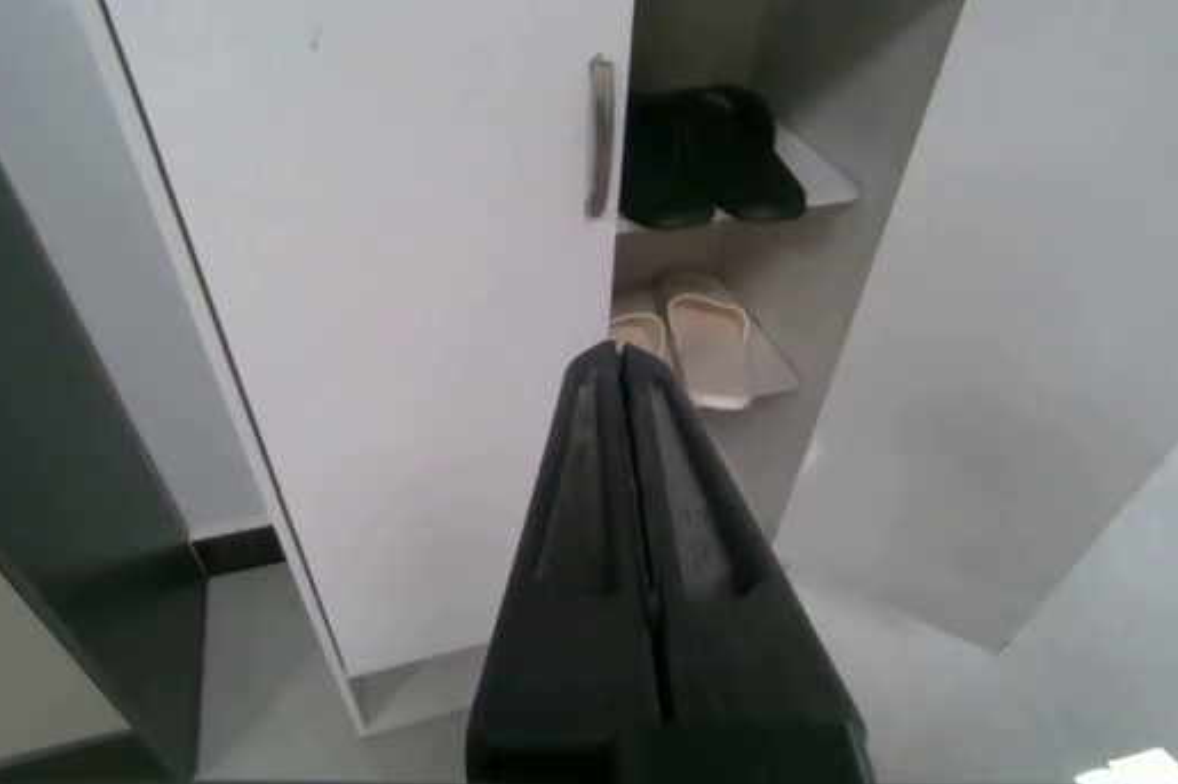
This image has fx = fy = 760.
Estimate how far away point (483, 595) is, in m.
0.698
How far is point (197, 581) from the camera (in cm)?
93.3
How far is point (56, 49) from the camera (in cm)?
56.4
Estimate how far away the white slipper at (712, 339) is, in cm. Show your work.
Actual size: about 8.2 cm
Edges: (674, 349), (750, 330)
Size in the image = sqrt((750 - 674)^2 + (349 - 330)^2) = 78 px
Distance = focal length * actual size / size in the image = 760 * 8.2 / 78 = 79.9 cm
